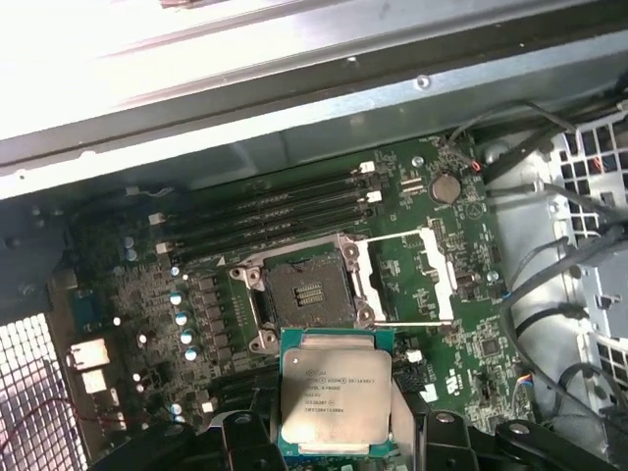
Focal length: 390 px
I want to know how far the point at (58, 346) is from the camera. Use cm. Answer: 24.6 centimetres
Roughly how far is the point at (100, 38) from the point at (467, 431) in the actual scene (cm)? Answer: 34.3 centimetres
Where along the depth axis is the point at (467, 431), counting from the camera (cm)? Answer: 10.3 centimetres
